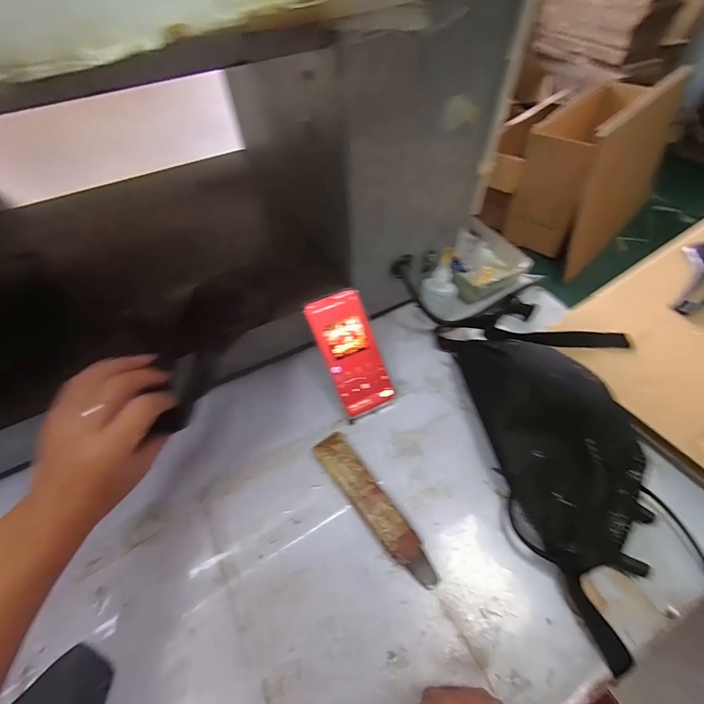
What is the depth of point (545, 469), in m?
0.329
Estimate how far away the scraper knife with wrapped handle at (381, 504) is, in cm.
39.0
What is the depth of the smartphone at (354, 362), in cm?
46.2
